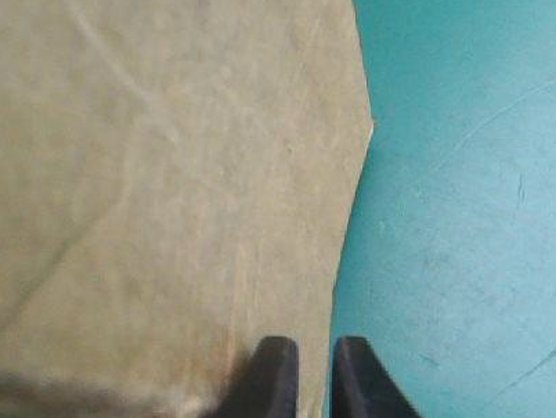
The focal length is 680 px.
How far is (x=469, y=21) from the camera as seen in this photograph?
9.89 inches

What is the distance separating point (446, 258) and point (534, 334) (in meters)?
0.04

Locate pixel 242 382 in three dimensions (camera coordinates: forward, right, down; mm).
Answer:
(99, -5, 25)

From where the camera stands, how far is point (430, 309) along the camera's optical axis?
0.22 m

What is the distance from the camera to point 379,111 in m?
0.25

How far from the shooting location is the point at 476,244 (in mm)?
226

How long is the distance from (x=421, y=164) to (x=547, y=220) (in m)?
0.05

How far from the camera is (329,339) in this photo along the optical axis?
22.6 cm

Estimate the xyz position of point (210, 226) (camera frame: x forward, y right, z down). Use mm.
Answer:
(114, -11, 3)

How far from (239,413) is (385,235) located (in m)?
0.15

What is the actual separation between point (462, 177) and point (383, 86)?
46mm

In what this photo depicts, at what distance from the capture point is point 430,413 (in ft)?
0.70

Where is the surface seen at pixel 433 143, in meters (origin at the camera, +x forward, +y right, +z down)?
(0.240, 0.055, -0.023)

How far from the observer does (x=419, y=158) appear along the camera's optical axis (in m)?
0.24

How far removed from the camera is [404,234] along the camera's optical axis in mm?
232

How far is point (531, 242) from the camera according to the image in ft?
0.73

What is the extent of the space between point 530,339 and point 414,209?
56 mm

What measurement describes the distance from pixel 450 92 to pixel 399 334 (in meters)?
0.09
